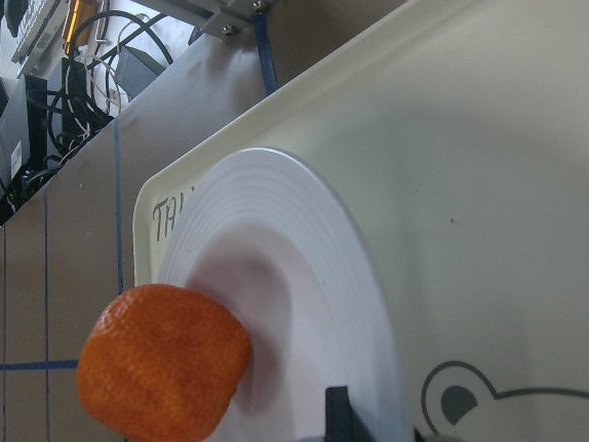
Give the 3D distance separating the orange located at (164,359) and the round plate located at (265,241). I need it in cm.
7.9 cm.
